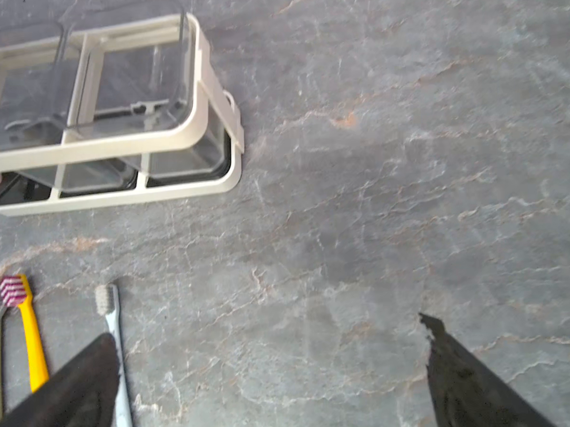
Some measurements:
| lateral correction for the cream rectangular plastic toothbrush holder at (87, 143) | 4.1 inches to the left |
| forward reach from fingertips to the cream rectangular plastic toothbrush holder at (87, 143) | 4.1 inches |
| EE vertical move in image to aim at the cream rectangular plastic toothbrush holder at (87, 143) | up |
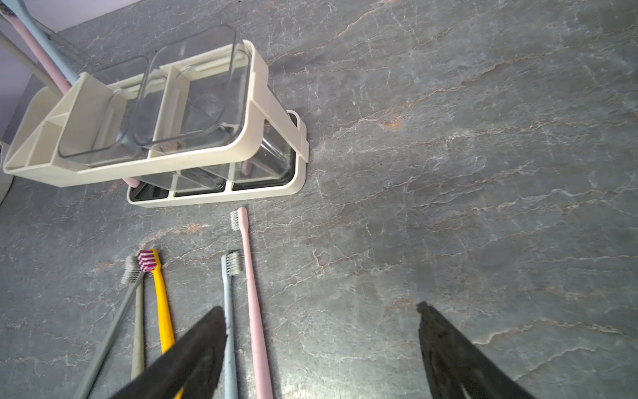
| lateral correction for the cream toothbrush holder at (193, 161) | 3.6 inches to the left |
| forward reach from fingertips to the cream toothbrush holder at (193, 161) | 3.4 inches |
| EE vertical move in image to aim at the cream toothbrush holder at (193, 161) | up |
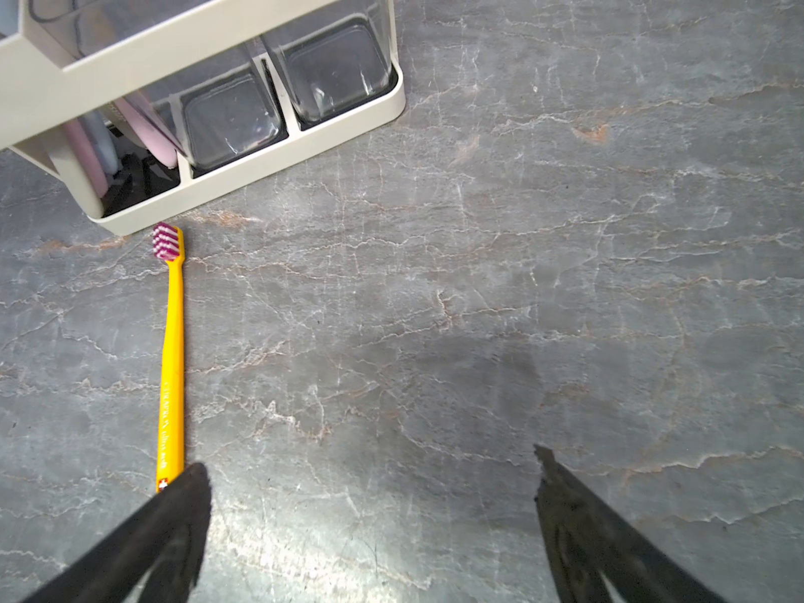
| lateral correction for the toothbrush holder at (253, 172) | 3.2 inches to the left |
| forward reach from fingertips to the toothbrush holder at (253, 172) | 6.9 inches |
| EE vertical move in image to aim at the toothbrush holder at (253, 172) | up |
